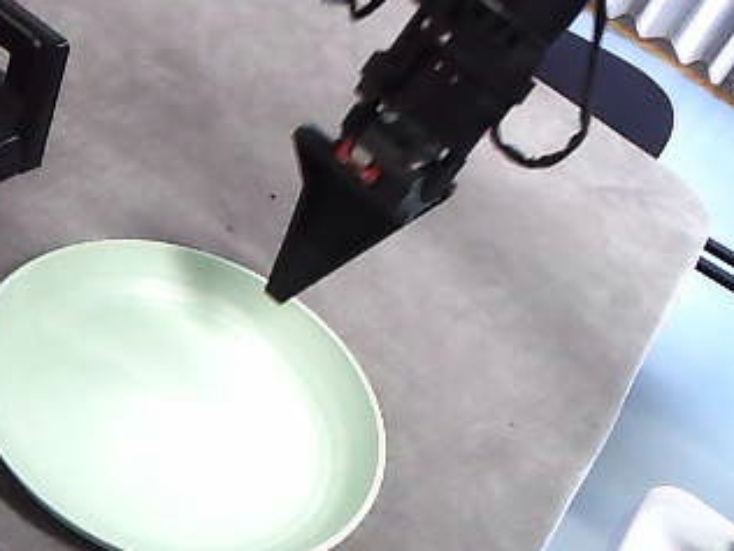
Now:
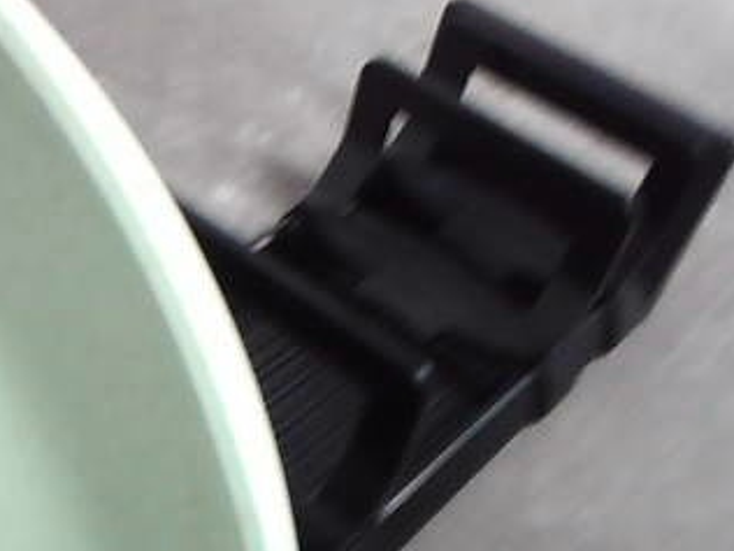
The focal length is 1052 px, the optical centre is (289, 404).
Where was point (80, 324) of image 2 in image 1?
out of view
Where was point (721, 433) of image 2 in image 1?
[57, 239]
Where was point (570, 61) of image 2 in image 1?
out of view
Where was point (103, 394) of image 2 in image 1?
out of view
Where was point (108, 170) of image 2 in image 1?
out of view
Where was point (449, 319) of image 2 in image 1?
out of view
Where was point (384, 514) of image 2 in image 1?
out of view
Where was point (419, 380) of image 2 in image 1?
out of view
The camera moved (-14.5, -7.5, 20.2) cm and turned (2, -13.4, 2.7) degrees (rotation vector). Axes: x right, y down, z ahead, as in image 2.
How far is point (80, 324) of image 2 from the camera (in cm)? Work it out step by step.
Match in image 1: out of view, so can't triangulate
Depth ~ 13.5 cm
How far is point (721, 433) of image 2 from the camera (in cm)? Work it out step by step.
Match in image 1: (57, 239)
Lens distortion: small
Corrected for the turn = (57, 239) rotated by (-2, 13.4, -2.7) degrees = (301, 285)
Disparity in x = 301 - 721 = -420 px
Pixels from centre = 301 - 289 = 12 px
Depth = (focal length * move right - pixels from centre * move ahead) / disparity = (1052 * (-14.5) - 12 * 20.2) / (-420) = (-15254 - 242.4) / (-420) = -15496.4 / (-420) = 36.9 cm
